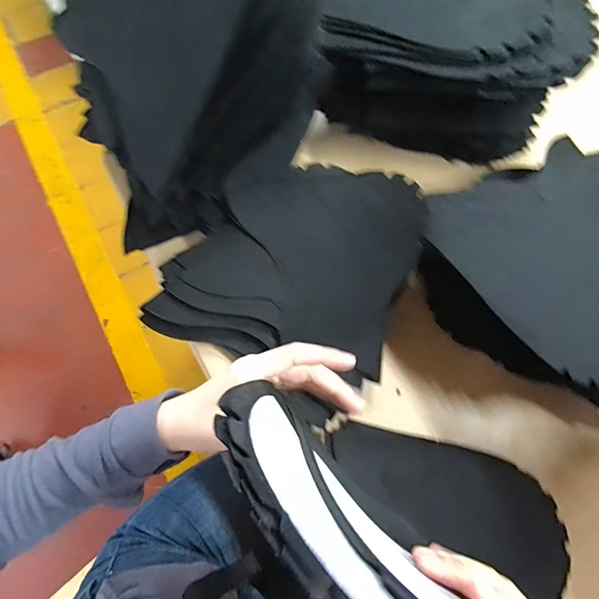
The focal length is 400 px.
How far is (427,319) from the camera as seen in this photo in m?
0.51

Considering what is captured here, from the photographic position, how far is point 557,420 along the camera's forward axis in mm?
479

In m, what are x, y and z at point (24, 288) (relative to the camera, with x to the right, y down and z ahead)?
(-0.938, -0.037, 1.370)

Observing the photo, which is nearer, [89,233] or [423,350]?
[423,350]

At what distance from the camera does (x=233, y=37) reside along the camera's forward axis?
35.0 cm

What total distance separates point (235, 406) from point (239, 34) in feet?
1.05

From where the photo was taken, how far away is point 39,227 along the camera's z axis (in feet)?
4.76

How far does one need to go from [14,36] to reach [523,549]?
2.18 m

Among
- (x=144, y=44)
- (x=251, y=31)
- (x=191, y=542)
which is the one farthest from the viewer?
(x=191, y=542)

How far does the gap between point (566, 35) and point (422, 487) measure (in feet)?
1.67

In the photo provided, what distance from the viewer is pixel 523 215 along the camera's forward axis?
1.405ft

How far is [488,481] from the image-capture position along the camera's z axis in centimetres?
43.3

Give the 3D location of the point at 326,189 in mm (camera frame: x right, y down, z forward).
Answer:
(33, -137, 501)

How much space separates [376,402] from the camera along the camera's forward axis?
1.579ft

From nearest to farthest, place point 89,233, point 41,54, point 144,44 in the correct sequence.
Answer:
point 144,44
point 89,233
point 41,54

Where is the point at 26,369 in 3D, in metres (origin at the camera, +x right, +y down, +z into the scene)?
(-0.831, 0.213, 1.224)

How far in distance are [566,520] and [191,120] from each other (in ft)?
1.87

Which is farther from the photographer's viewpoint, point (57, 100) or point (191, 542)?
point (57, 100)

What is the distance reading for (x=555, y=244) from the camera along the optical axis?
413 millimetres

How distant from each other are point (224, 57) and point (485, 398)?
46.2 centimetres

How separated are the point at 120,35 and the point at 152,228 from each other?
207 millimetres

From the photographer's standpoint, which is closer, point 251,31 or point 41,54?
point 251,31

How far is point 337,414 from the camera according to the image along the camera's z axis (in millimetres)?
475
